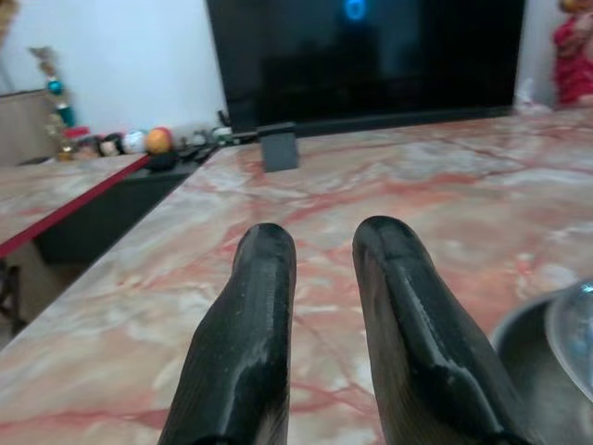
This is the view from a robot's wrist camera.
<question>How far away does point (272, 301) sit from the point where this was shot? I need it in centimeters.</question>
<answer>Roughly 6.8 centimeters.</answer>
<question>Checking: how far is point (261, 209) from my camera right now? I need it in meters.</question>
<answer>Roughly 0.521 meters.</answer>
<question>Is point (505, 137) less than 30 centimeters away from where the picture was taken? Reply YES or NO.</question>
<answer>NO.</answer>
